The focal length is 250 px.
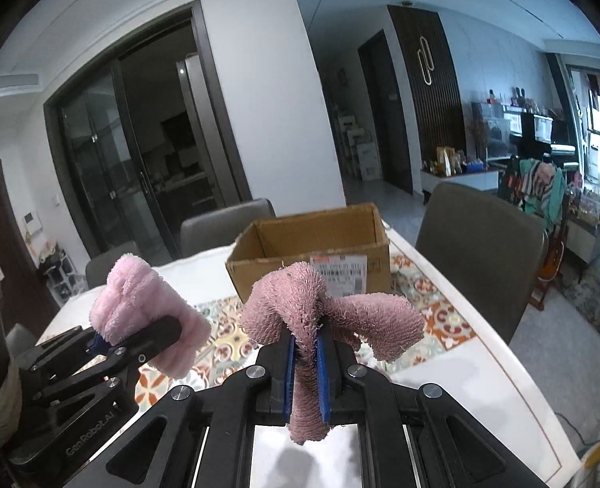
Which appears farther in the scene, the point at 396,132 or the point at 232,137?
the point at 396,132

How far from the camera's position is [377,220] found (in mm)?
373

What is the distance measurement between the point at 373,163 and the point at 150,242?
310.2 cm

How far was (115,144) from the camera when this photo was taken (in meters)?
1.354

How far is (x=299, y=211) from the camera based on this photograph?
5.313 ft

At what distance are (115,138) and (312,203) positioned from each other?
156.9cm

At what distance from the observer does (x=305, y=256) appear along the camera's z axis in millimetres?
316

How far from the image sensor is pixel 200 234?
0.821 meters

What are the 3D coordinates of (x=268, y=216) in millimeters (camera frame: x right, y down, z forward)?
(-104, -91, 802)

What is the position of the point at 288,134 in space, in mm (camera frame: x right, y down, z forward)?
(-73, -667, 1396)

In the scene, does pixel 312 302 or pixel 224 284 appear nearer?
pixel 312 302

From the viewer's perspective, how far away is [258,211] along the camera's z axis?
0.805 m

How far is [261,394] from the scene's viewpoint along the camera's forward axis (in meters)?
0.069

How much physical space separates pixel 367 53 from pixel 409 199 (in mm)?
2073

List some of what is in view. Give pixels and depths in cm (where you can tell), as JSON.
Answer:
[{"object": "cardboard box", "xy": [310, 250]}, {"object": "dusty pink towel", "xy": [306, 296], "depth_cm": 11.2}]

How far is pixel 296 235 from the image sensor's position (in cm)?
46.2

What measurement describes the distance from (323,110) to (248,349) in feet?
4.616

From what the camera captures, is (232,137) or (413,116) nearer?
(232,137)
